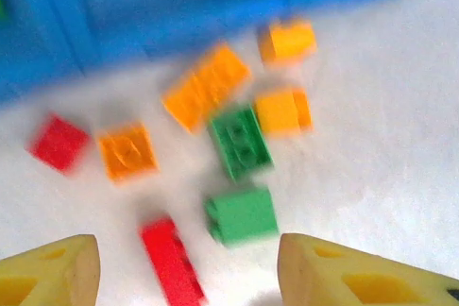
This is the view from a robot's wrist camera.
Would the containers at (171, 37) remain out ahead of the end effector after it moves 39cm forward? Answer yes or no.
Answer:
no
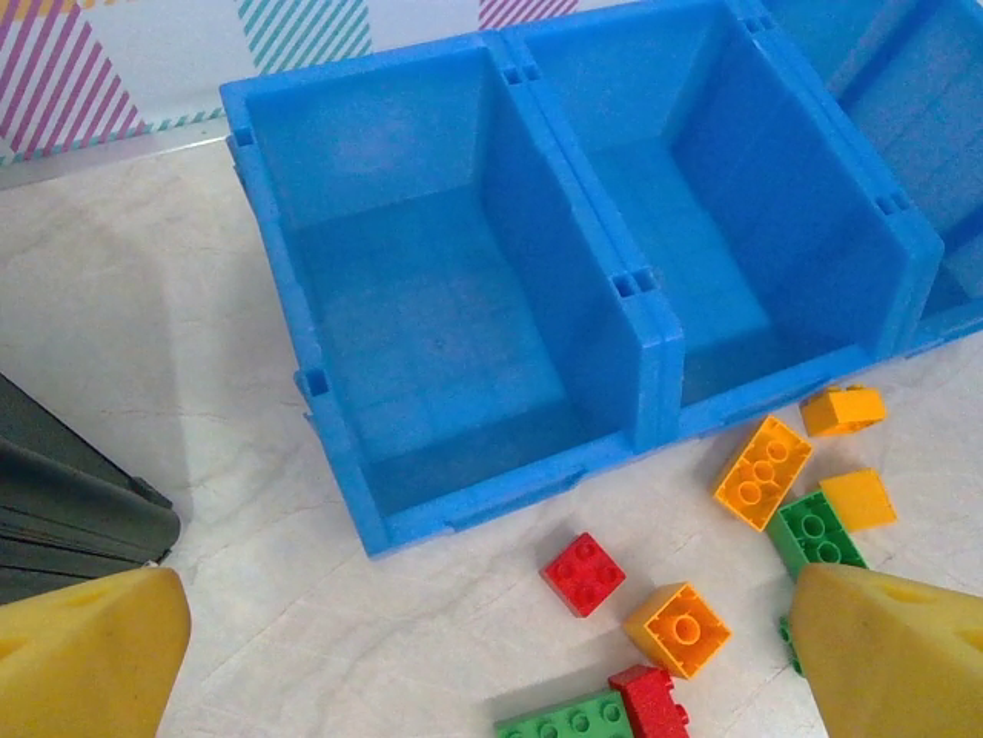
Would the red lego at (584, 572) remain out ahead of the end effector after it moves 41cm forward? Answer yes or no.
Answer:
no
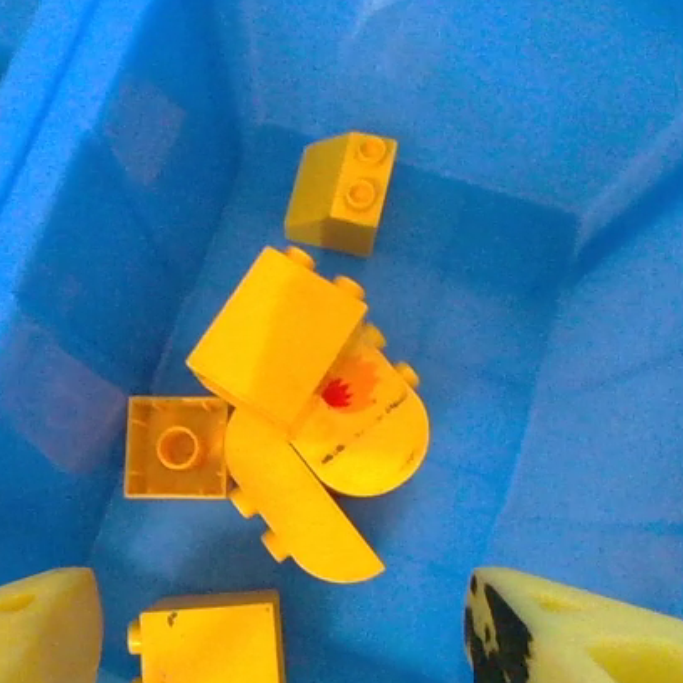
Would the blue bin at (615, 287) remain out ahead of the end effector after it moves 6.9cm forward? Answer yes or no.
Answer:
yes
